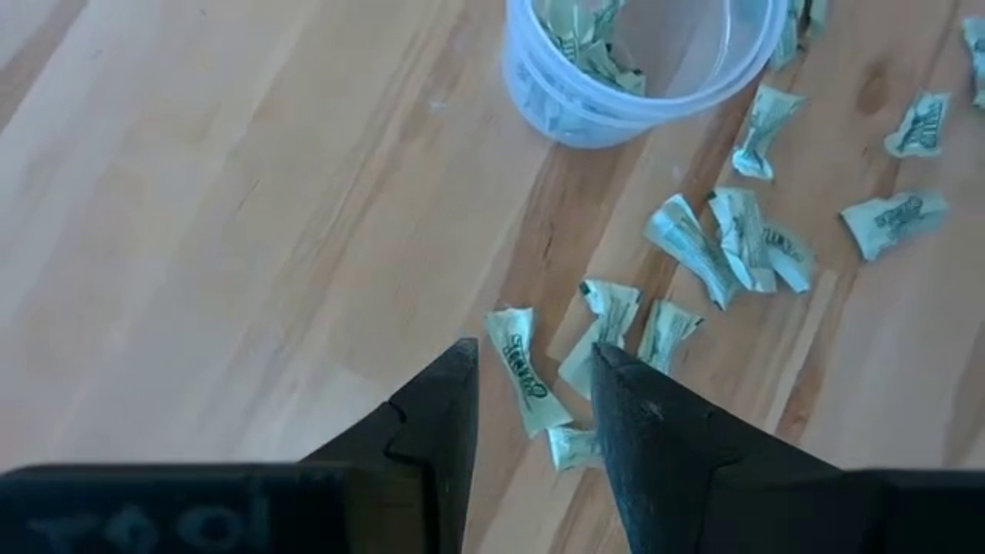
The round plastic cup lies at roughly 0.272 m from the camera.
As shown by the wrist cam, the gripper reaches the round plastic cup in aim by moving up.
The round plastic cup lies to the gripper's right.
